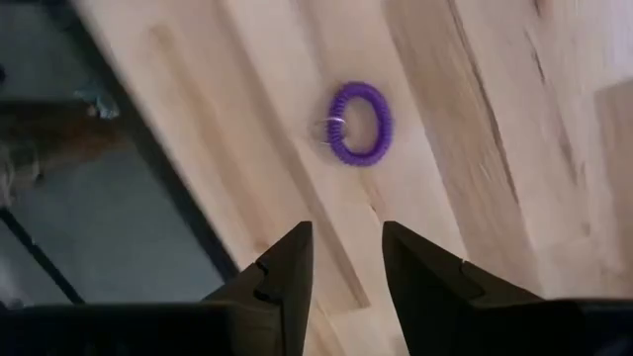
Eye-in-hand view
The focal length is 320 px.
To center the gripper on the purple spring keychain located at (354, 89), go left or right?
right

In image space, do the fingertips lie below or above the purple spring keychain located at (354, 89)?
below

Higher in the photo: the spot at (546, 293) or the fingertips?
the fingertips

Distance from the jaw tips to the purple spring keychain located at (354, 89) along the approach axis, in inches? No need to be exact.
5 inches

